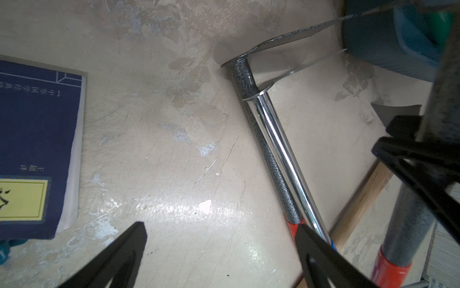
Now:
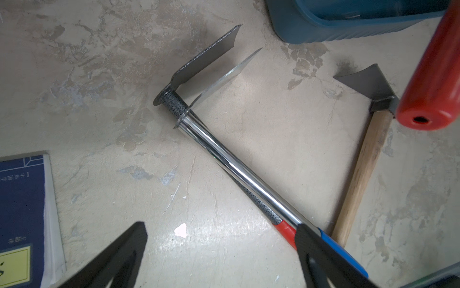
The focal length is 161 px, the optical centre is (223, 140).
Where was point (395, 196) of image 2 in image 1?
[378, 224]
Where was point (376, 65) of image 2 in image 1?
[419, 106]
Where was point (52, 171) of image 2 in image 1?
[85, 100]
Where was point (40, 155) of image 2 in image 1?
[78, 76]
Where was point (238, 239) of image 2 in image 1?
[252, 228]
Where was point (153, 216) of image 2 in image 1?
[183, 184]
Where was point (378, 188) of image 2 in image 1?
[370, 213]
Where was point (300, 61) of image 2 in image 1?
[351, 76]
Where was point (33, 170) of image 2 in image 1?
[66, 91]
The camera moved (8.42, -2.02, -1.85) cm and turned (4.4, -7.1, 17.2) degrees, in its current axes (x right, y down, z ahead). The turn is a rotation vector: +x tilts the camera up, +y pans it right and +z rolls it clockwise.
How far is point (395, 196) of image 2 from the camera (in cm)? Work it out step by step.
Match in image 1: (378, 224)
Lens distortion: small, but non-square pixels can throw off triangulation
Depth by eye: about 31.2 cm
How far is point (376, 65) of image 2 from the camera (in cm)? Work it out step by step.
Match in image 1: (419, 106)
Lens distortion: small, but non-square pixels can throw off triangulation
Depth by eye: about 23.4 cm
